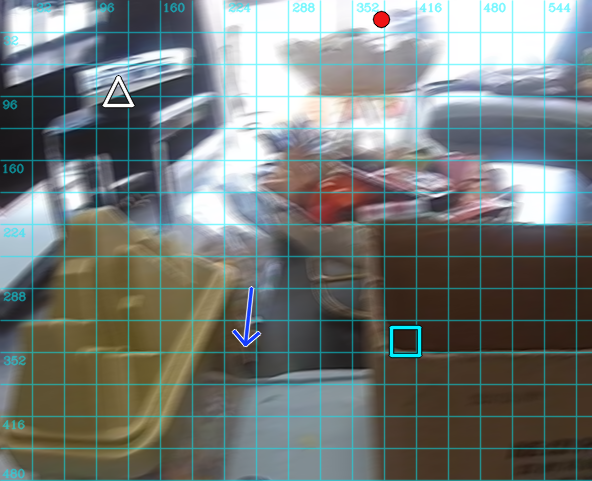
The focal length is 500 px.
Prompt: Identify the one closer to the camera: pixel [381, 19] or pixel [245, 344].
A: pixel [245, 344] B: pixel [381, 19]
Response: A

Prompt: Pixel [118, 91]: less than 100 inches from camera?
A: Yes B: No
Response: A

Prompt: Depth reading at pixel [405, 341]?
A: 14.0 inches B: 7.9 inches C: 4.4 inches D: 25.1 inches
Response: A

